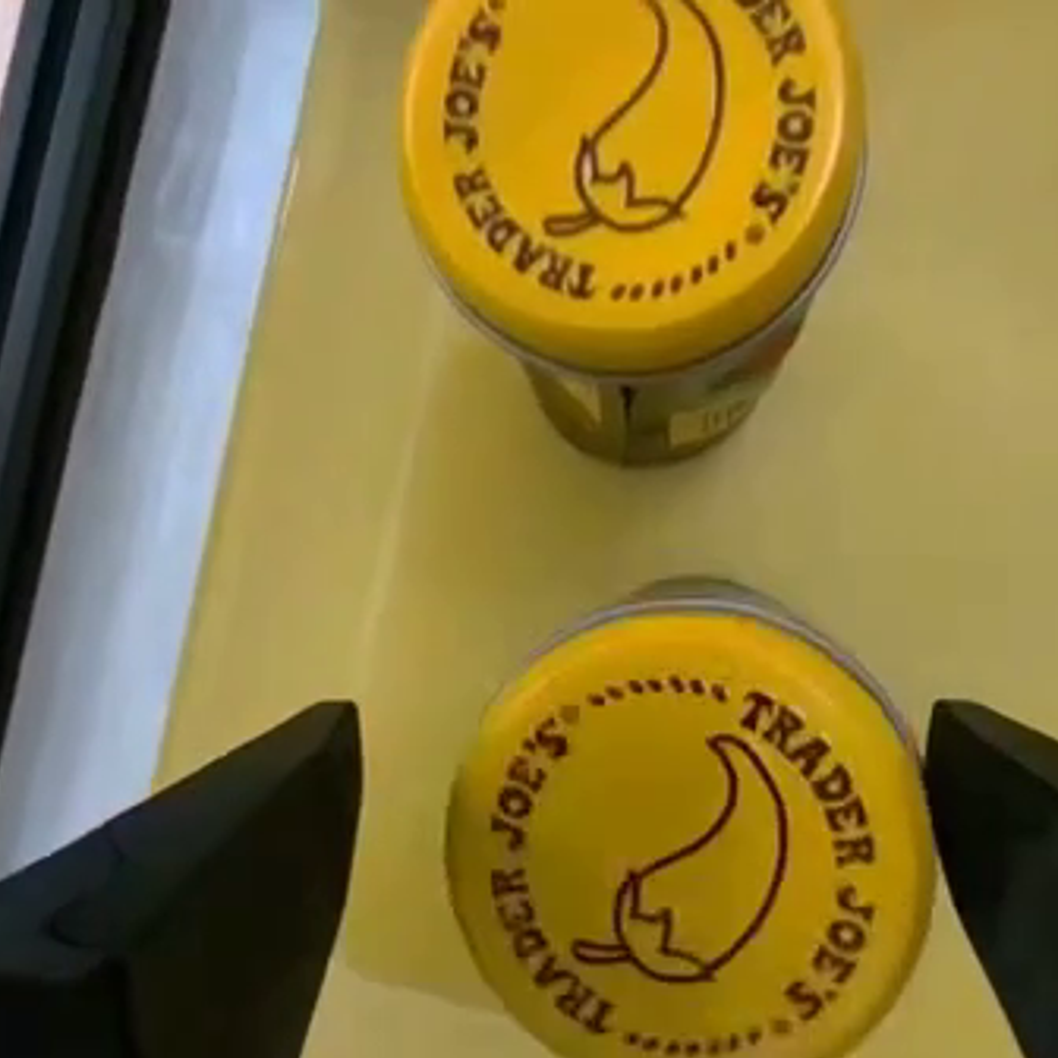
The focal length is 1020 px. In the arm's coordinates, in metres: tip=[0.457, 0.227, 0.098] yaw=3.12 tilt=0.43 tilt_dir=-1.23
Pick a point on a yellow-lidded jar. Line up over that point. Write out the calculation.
Yellow-lidded jar: pixel (628, 127)
Going straight down, the gripper lands at: (654, 753)
Error right in the image ≈ -0.001 m
Error up in the image ≈ 0.063 m
Image right, in the arm's axes = (cos(yaw), sin(yaw)) = (cos(3.12), sin(3.12)) = (-1.000, 0.022)
Image up, in the arm's axes = (-sin(yaw), cos(yaw)) = (-0.022, -1.000)
Move = error right × image right + error up × image up = -0.001 × (-1.000, 0.022) + 0.063 × (-0.022, -1.000) = (0.000, -0.063) m
New position = tip + move = (0.457, 0.227) + (0.000, -0.063) = (0.457, 0.164) m
Distance to move = √(0.000² + (-0.063)²) = 0.063 m
Lined up to begin with (within 0.02 m)? 0.063 ≥ 0.02, so no
